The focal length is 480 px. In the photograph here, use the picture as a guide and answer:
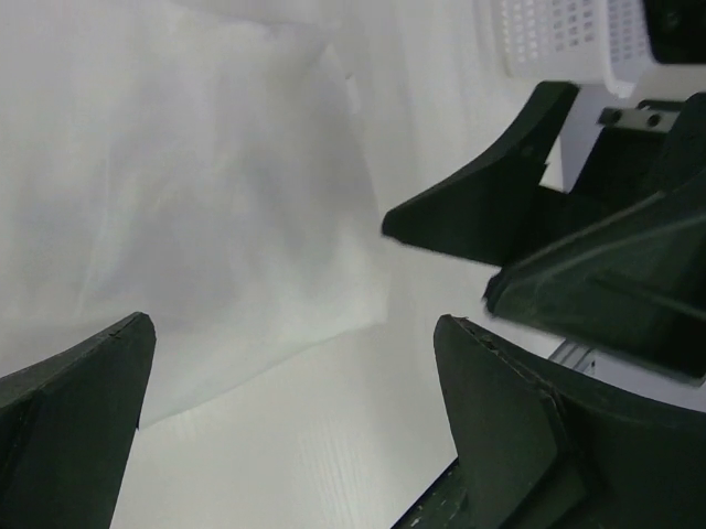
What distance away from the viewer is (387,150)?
0.386 metres

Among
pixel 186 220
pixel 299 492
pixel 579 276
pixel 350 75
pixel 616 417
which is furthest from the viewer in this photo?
pixel 350 75

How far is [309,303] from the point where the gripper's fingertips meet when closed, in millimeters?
149

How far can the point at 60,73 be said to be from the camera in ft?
0.666

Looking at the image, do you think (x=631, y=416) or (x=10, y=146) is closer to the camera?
(x=631, y=416)

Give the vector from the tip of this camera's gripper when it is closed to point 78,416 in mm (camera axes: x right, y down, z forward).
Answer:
(-38, 12, -58)

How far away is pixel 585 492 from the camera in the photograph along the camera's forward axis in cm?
7.5

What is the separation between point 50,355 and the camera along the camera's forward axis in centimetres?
19.8

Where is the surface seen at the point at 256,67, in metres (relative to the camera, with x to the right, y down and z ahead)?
(-0.060, -0.121, 0.286)

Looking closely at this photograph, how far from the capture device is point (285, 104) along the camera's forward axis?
304 mm

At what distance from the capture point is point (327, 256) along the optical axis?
32.1 centimetres

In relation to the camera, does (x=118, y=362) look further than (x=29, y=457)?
Yes

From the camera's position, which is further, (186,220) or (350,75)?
(350,75)

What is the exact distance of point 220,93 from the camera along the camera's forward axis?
0.267 metres

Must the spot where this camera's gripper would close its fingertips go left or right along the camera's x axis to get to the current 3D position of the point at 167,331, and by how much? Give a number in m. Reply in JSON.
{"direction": "left", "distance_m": 0.079}

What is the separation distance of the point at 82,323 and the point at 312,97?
0.674ft

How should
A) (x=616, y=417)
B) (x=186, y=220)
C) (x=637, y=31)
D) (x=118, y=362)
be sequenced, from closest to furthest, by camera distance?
(x=616, y=417) < (x=118, y=362) < (x=186, y=220) < (x=637, y=31)

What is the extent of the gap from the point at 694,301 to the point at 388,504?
0.308 m

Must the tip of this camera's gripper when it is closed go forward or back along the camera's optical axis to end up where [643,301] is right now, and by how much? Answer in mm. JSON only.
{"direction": "forward", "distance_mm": 23}

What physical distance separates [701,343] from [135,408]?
184 mm

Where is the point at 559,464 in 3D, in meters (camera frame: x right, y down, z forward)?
(0.034, 0.033, 0.082)

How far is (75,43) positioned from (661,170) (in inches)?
10.24

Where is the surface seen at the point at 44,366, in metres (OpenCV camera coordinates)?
(-0.064, 0.021, 0.092)

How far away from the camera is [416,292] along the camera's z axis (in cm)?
42.2

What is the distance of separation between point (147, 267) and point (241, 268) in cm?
5.2

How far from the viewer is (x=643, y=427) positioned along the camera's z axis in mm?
63

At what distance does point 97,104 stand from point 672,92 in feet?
0.859
